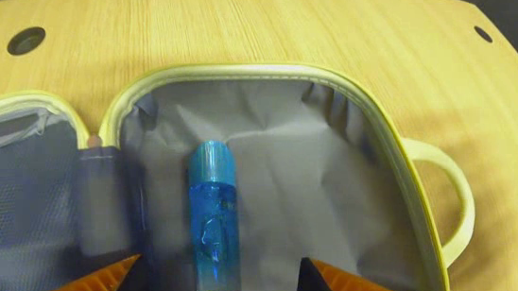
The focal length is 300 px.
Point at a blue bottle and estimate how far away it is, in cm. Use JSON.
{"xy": [212, 162], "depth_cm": 24.3}
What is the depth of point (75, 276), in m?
0.173
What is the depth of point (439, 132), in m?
0.364
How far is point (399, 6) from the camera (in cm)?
51.2
